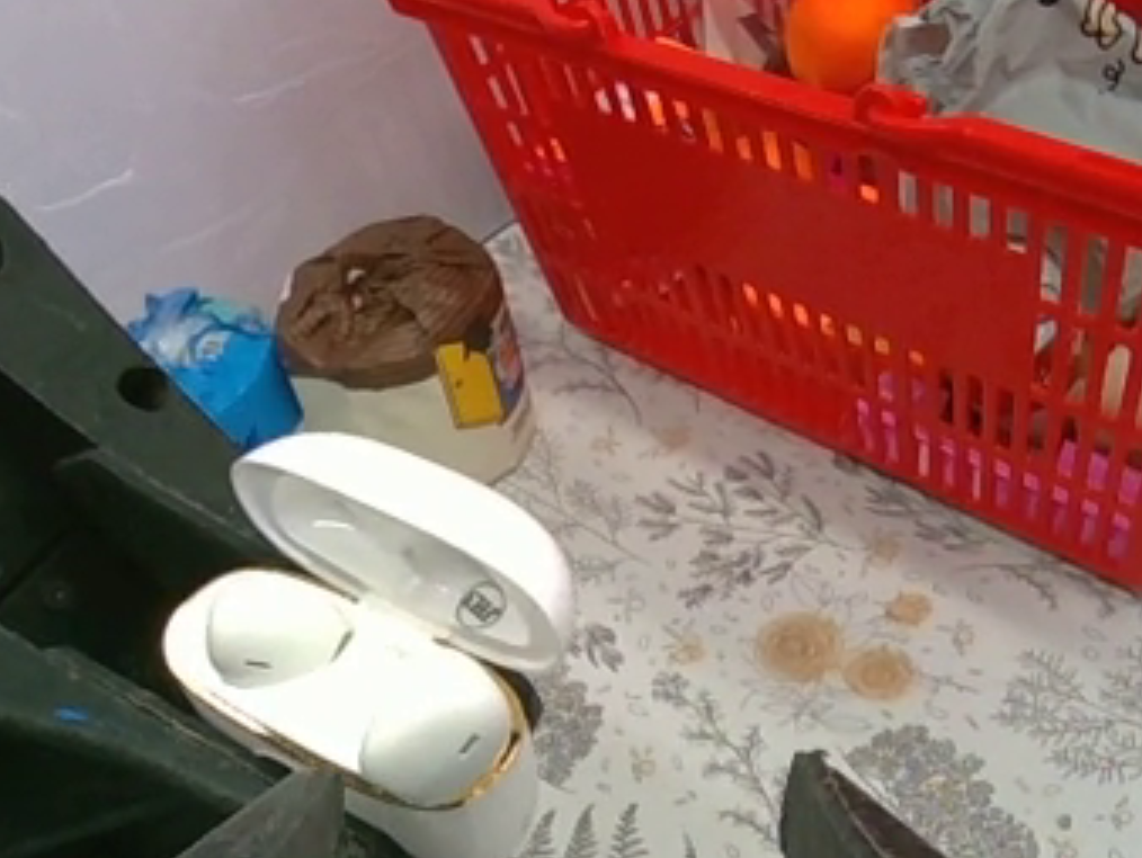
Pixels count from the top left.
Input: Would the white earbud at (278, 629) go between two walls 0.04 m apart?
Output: Yes.
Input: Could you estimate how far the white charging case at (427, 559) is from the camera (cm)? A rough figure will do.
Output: 17 cm.
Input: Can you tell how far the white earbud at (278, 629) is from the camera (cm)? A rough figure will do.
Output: 17 cm.
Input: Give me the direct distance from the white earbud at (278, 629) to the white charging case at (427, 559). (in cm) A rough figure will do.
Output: 2 cm.
